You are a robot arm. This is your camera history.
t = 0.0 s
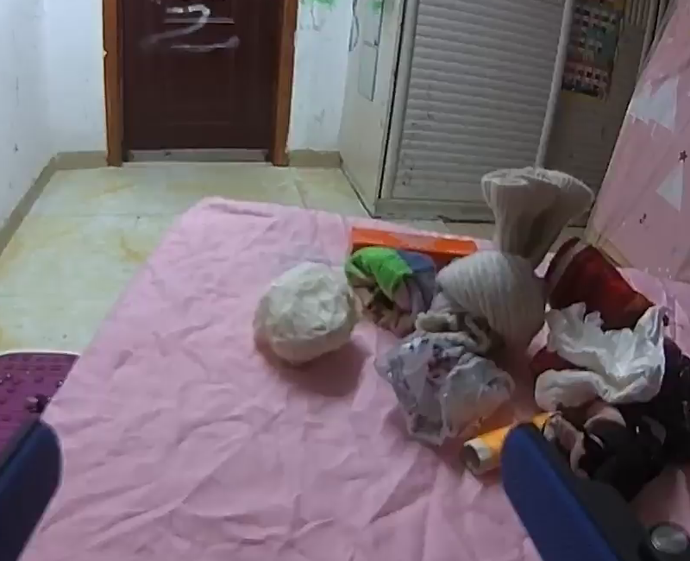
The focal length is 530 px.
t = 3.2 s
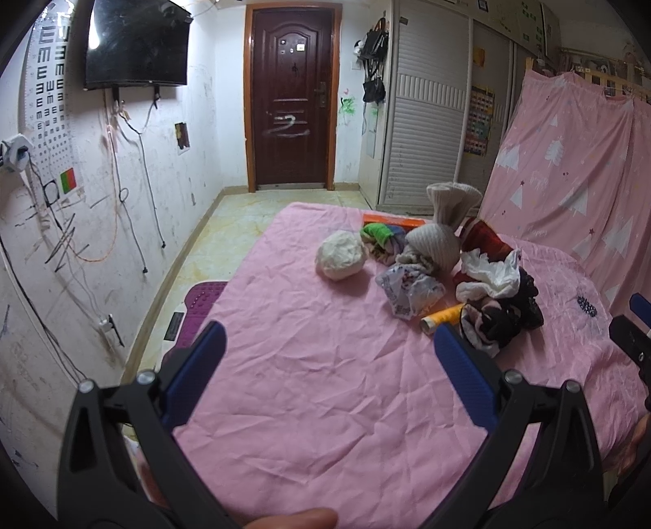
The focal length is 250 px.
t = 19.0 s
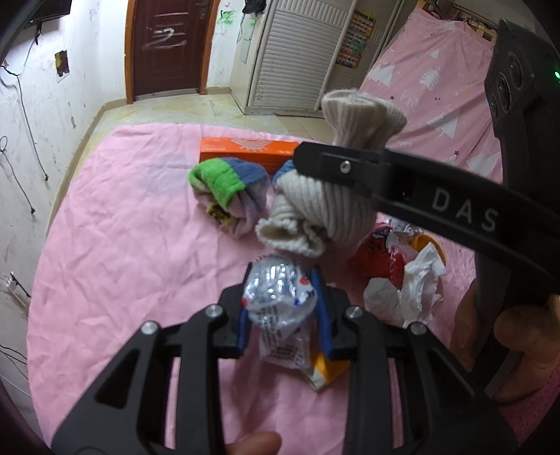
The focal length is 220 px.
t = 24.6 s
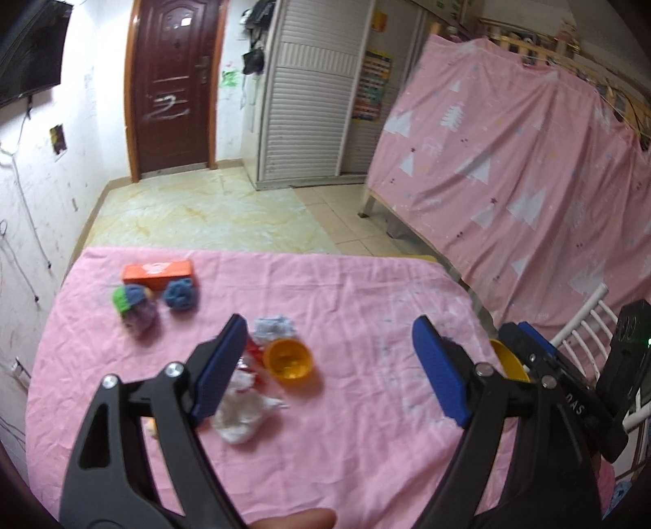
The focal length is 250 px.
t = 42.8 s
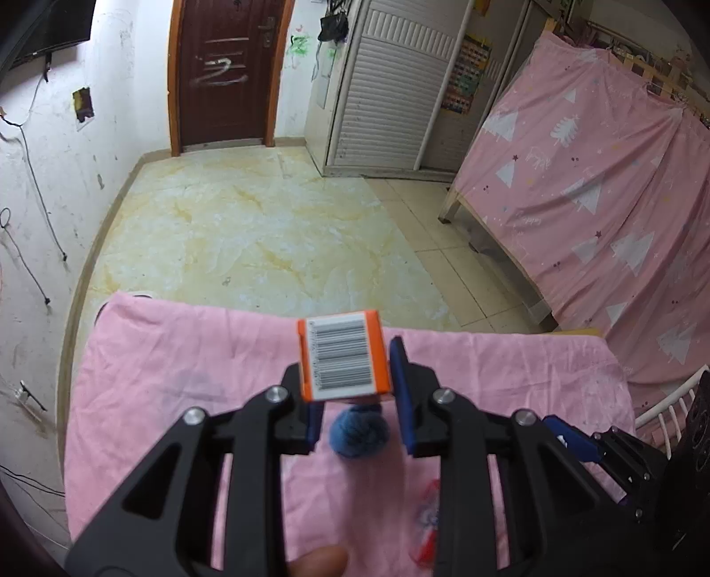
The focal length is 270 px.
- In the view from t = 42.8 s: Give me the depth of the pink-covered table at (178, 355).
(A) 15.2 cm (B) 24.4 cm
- A
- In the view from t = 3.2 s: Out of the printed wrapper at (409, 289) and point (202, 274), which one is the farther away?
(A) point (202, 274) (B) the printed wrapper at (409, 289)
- A
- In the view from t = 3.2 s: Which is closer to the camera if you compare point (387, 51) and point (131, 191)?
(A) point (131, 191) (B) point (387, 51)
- A
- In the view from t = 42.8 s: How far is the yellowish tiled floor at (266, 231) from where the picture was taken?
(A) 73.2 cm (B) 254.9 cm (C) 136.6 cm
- C
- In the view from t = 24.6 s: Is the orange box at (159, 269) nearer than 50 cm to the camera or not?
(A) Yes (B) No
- A
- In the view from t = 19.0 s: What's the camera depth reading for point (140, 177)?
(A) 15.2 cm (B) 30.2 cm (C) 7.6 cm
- A
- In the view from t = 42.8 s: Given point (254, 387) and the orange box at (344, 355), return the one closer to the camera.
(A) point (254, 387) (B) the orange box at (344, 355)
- B
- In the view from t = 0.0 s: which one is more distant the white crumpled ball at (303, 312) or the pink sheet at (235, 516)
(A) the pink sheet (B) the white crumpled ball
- B
